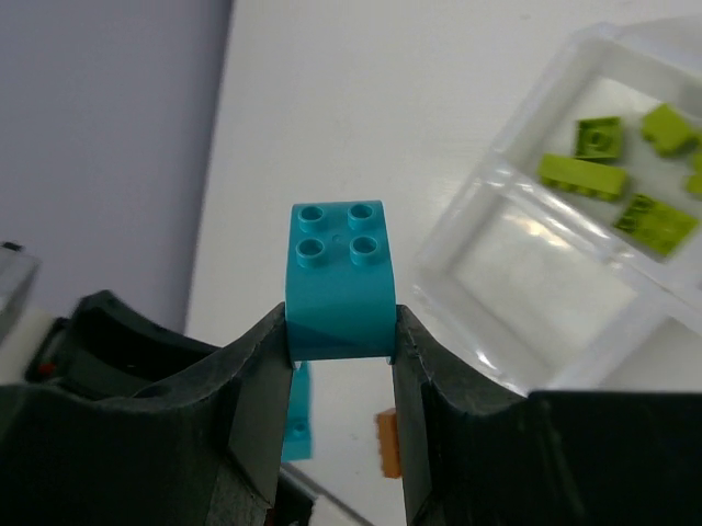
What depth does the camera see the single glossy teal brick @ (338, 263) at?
Approximately 13.4cm
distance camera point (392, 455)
Approximately 43.7cm
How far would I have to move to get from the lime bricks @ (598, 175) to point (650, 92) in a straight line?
Approximately 7.3cm
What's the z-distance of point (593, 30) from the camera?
Approximately 29.6cm
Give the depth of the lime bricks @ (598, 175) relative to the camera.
Approximately 32.5cm
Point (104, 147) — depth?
Approximately 63.4cm
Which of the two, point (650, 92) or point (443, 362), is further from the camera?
Point (650, 92)
